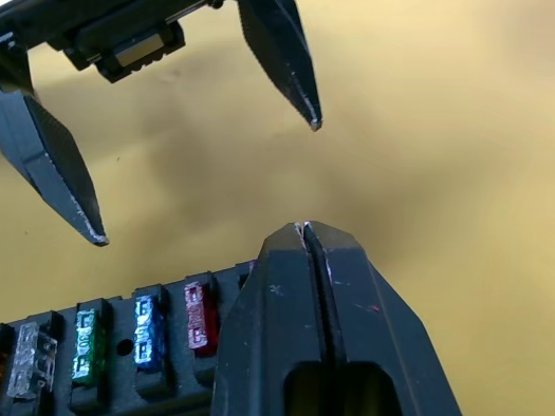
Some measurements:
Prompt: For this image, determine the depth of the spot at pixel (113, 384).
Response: About 110 mm

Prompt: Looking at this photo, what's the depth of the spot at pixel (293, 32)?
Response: About 135 mm

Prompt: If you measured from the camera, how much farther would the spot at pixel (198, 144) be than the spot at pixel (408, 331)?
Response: About 135 mm

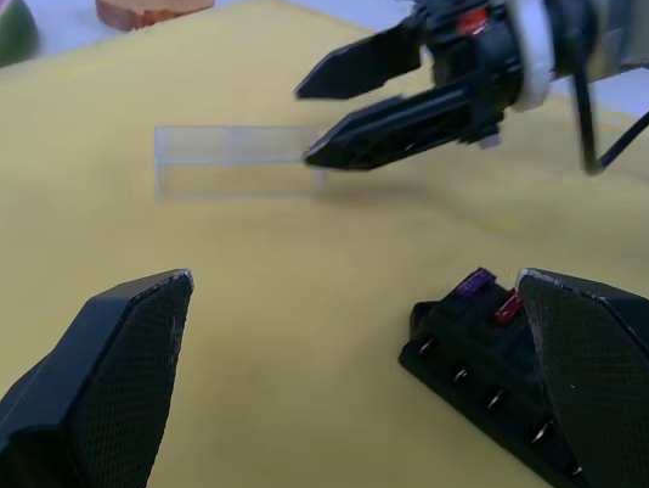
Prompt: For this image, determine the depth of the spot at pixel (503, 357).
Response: About 165 mm

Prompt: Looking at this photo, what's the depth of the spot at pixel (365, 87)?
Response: About 270 mm

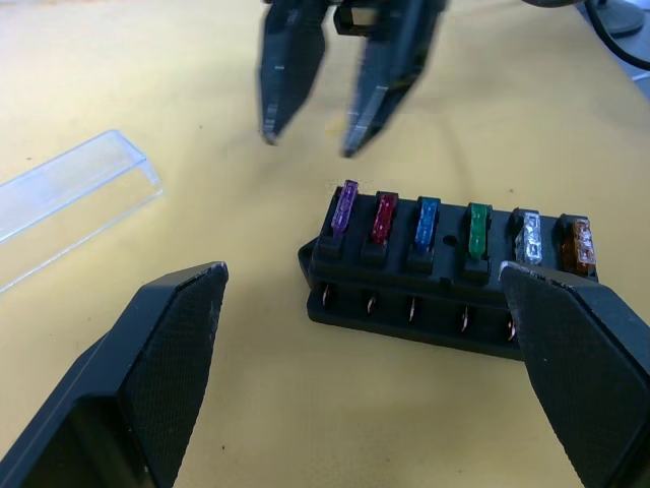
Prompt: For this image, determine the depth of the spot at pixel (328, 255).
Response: About 143 mm

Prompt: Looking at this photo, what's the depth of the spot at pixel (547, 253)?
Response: About 134 mm

